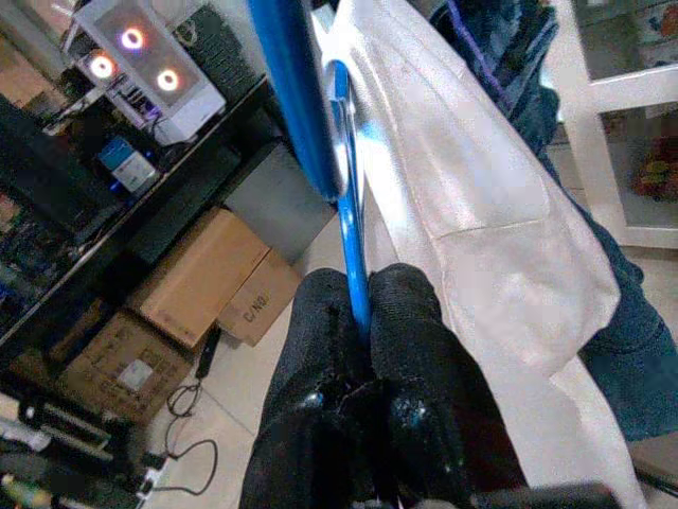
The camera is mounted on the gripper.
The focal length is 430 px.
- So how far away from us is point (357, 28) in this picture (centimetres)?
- About 16.4 cm
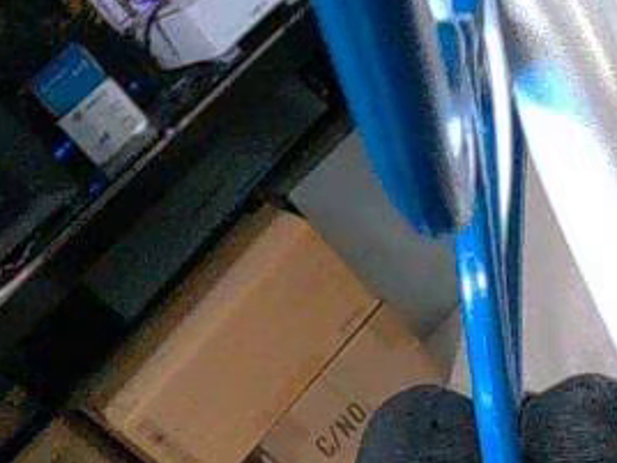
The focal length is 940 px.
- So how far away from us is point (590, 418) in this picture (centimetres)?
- About 7.8 cm
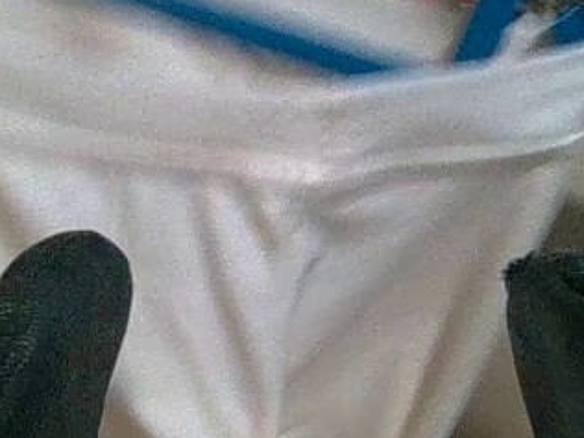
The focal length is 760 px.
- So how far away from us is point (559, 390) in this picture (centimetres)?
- About 8.8 cm
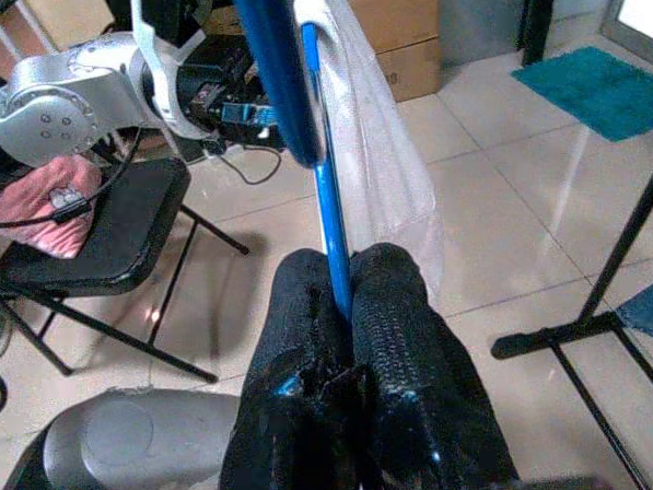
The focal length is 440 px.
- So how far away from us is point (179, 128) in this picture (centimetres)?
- About 27.8 cm
